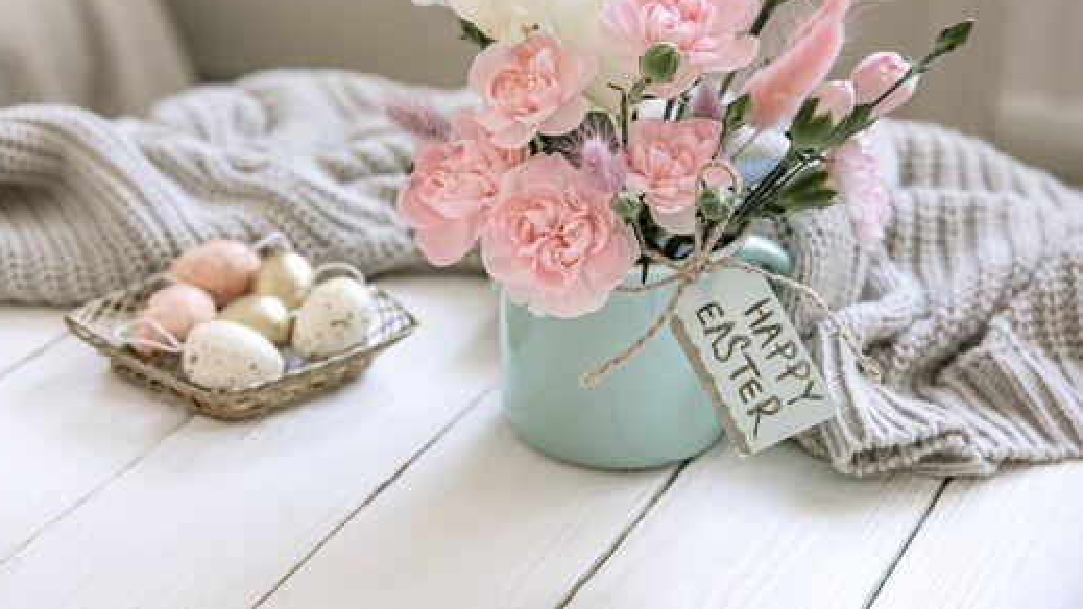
1. The twine bow — how wide is it in reality?
8.0 centimeters
2. With the gripper opened to 4 centimeters, will the pink carnation at [556, 240] fit between the fingers? Write 1 for yes and 0 for no.
0
3. The paper gift tag and the woven tray: which is the larger item?
the woven tray
4. Would a 2 centimeters slot accommodate the paper gift tag widthwise? Write 1 for yes and 0 for no.
0
5. Roughly how long would you say the mint green vase is?
13.0 centimeters
6. Let me check the distance from the pink carnation at [556, 240] to the woven tray at [234, 399].
19.4 centimeters
